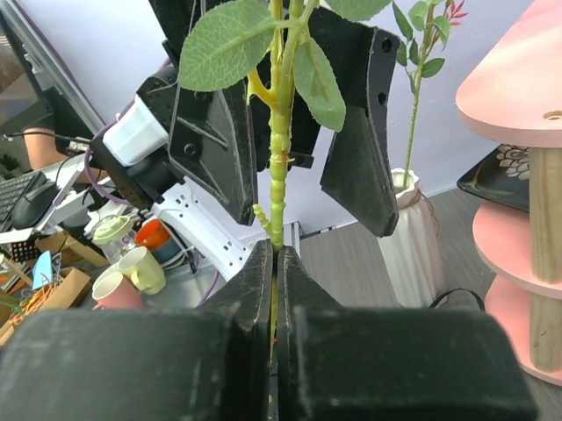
**Question:** Point to a keyboard.
**Answer:** (x=10, y=191)

**Question:** How far does the camera sit from the point at (x=465, y=39)? (in inches)
**Answer:** Looks like 25.7 in.

**Question:** The point at (x=255, y=129) vs the point at (x=168, y=110), which is nearer the lens?
**Answer:** The point at (x=255, y=129) is nearer.

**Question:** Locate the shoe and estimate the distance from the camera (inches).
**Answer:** I can't tell, because I don't see any shoe.

